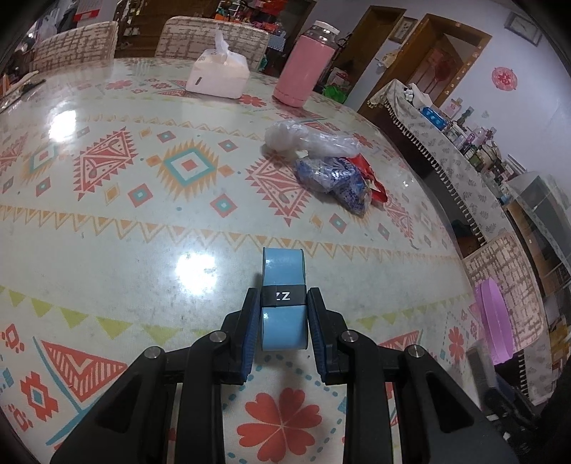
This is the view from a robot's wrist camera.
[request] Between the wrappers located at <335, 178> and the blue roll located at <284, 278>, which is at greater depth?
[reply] wrappers
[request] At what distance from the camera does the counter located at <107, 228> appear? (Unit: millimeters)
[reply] 120
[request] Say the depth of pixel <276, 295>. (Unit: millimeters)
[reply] 118
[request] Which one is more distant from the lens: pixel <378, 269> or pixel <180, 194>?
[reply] pixel <378, 269>
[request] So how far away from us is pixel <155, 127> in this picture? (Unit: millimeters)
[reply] 196
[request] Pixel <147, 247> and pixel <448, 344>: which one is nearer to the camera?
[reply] pixel <147, 247>
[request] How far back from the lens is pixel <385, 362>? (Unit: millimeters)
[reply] 68
